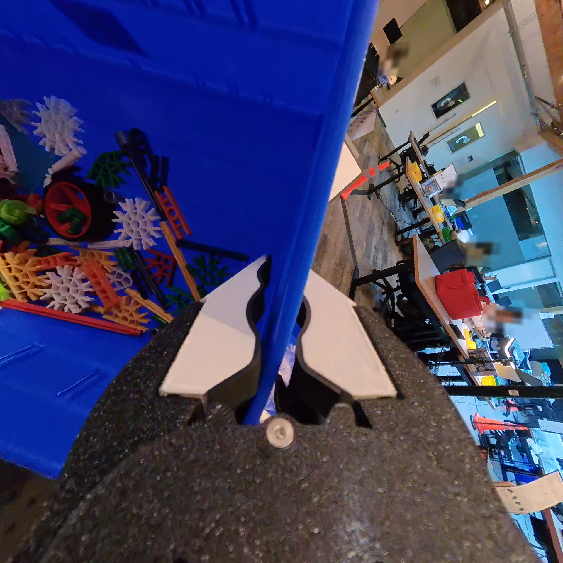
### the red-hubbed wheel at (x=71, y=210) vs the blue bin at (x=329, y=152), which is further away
the red-hubbed wheel

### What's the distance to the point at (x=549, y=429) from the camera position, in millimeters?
3765 mm

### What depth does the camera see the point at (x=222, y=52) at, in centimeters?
13 cm

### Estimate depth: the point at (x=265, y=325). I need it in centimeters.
11 cm

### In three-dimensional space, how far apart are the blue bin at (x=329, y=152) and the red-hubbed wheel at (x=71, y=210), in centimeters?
18 cm

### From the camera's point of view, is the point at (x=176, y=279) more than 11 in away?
nope

